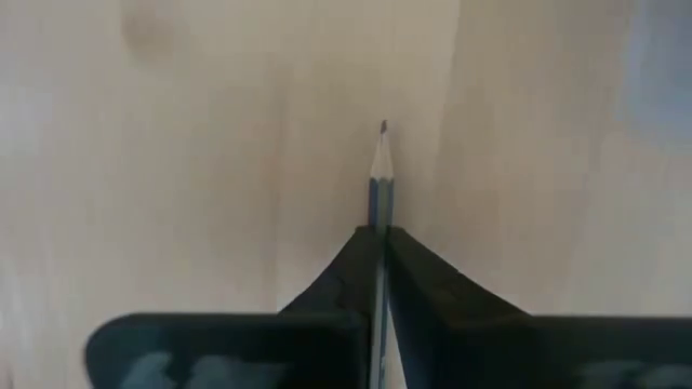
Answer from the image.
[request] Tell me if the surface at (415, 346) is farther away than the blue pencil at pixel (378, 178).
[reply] no
